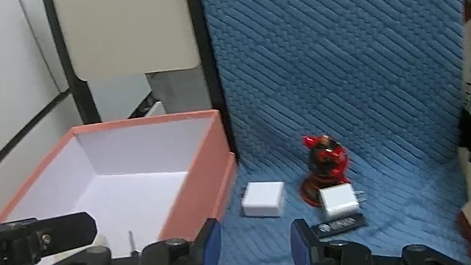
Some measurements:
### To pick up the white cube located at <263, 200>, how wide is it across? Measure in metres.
0.059 metres

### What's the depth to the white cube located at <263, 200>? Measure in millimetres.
491 millimetres

